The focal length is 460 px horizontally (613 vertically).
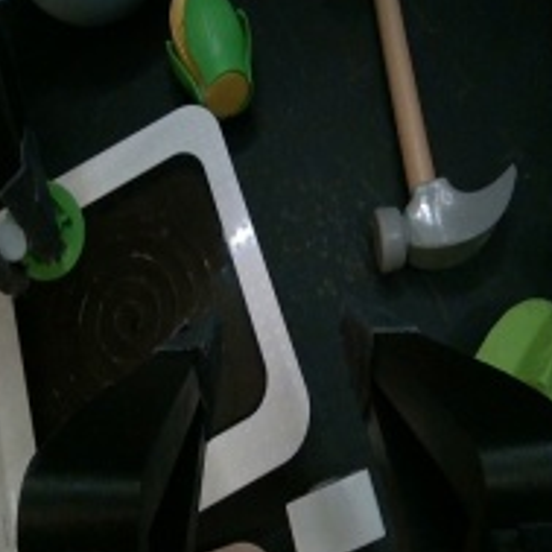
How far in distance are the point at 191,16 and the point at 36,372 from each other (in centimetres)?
18.0

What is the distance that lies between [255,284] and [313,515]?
0.09 meters

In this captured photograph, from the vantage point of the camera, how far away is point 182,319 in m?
0.24

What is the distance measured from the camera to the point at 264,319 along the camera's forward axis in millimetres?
241

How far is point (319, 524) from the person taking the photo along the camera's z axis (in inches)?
8.77

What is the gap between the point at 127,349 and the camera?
0.24 metres

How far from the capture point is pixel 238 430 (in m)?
0.23

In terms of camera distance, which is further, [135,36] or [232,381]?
[135,36]

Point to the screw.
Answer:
(68,238)

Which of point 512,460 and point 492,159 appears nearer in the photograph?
point 512,460

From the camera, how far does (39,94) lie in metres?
0.33

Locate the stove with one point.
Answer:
[162, 340]

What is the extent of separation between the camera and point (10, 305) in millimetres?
249

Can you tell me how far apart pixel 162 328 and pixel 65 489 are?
7.05 inches

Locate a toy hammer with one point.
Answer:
(430, 194)

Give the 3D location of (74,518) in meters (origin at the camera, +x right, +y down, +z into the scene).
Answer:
(-0.028, 0.025, 0.063)

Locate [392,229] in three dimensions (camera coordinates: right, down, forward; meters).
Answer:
(0.062, -0.019, 0.248)

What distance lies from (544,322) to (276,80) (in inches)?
7.56

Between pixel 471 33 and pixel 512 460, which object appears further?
pixel 471 33

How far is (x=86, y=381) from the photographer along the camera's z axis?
0.24 m
